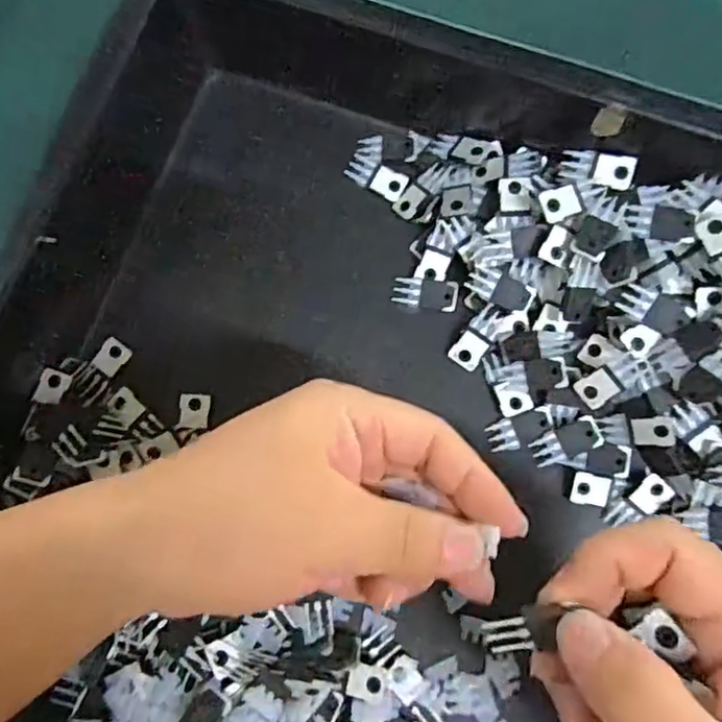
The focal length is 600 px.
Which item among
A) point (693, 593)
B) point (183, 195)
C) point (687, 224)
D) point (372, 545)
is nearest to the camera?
point (693, 593)

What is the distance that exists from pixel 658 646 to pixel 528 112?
24.3 centimetres

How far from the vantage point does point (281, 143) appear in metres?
0.332

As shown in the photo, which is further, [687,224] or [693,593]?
[687,224]

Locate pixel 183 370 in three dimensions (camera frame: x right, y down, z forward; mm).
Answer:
(-96, 4, 322)

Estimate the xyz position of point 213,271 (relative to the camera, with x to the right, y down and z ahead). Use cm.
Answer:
(-8.3, -5.1, 33.2)

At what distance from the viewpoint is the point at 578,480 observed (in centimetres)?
30.5

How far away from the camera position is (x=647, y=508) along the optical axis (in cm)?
30.0

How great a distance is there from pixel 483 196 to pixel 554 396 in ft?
0.358

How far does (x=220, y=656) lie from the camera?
28.3cm

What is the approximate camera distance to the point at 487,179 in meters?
0.313

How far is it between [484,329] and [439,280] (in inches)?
1.38

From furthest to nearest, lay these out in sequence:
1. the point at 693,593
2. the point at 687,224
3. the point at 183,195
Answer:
the point at 183,195
the point at 687,224
the point at 693,593

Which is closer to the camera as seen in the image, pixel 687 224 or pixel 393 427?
pixel 393 427

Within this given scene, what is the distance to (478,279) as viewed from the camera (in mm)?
308

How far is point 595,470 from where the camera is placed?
30.8 centimetres

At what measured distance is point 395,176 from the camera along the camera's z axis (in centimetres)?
32.8

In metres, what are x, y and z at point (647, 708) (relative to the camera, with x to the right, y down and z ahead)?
(0.076, 0.092, 0.170)

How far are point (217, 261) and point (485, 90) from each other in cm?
17.0

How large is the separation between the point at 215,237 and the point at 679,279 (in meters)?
0.238

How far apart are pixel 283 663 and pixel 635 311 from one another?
0.757ft

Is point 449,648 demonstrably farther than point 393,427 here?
Yes

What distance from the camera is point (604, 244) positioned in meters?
0.281
